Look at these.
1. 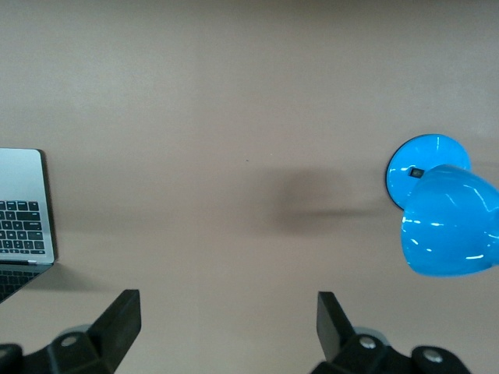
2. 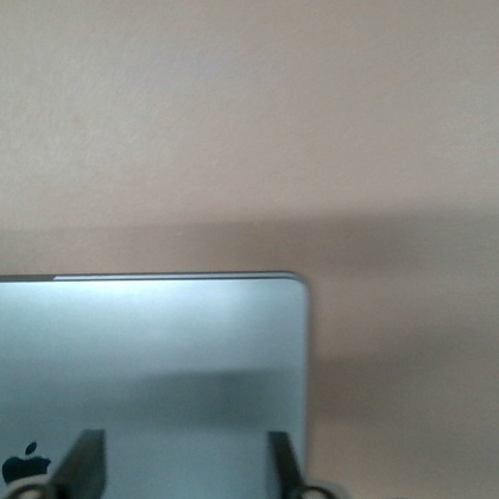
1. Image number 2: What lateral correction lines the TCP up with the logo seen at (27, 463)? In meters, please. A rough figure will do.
Left 0.10 m.
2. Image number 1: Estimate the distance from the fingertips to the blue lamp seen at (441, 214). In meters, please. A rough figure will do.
0.23 m.
